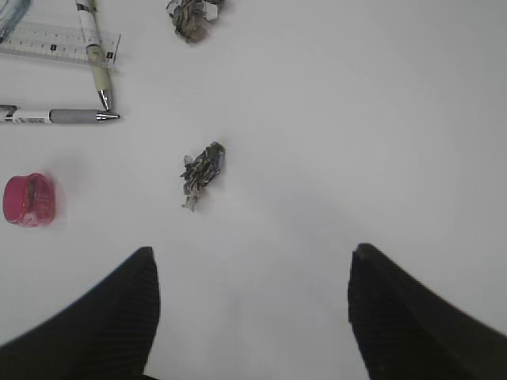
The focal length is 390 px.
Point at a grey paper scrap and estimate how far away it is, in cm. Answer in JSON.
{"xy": [202, 169], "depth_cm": 29.3}
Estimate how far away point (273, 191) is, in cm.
29.9
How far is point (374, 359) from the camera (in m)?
0.100
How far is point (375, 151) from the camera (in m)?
0.293
